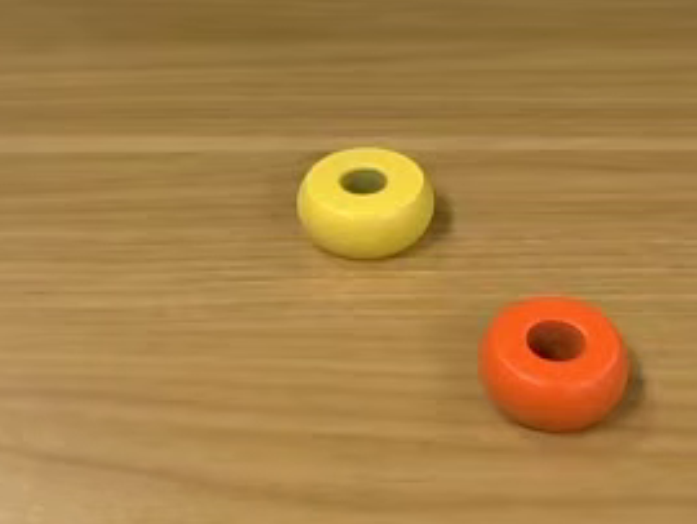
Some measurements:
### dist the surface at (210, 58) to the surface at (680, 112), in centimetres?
21.8 cm

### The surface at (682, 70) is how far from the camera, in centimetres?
45.4 cm

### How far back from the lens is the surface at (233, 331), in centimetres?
33.2 cm

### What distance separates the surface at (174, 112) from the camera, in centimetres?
44.0 cm

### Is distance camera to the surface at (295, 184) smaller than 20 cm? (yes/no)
No

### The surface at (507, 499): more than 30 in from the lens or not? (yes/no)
No

